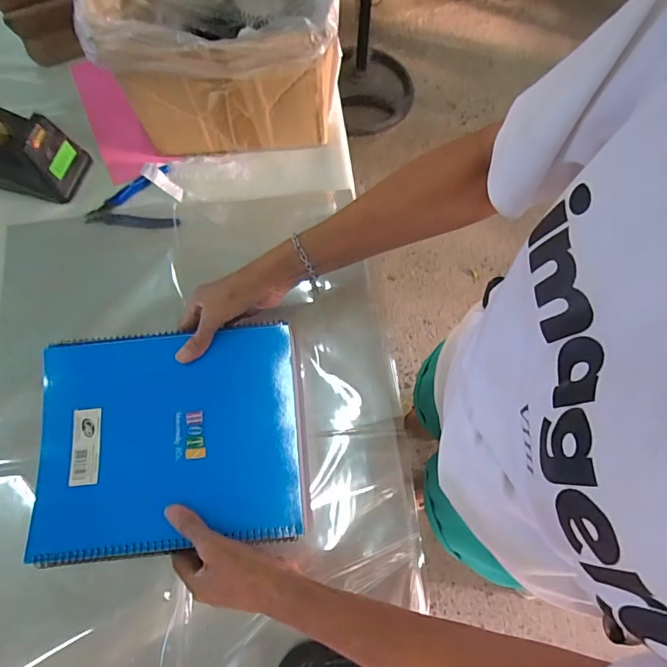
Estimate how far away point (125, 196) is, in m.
0.56
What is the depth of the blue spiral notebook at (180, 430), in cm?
42.9
